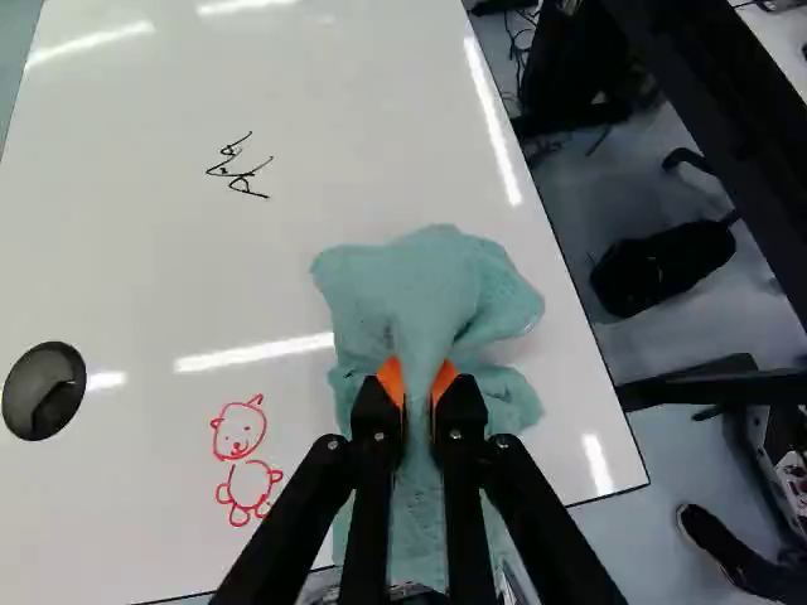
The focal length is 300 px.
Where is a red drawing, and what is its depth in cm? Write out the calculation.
Location: (240, 427)
Opposite edges: (227, 403), (257, 517)
Size in pixels = √((257 − 227)² + (517 − 403)²) = 118 px
Actual size ≈ 9.5 cm
Depth = focal length × actual size ÷ size in pixels = 300 × 9.5 ÷ 118 = 24.2 cm
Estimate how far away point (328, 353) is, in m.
0.27
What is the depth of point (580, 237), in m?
1.18
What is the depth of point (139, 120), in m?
0.34
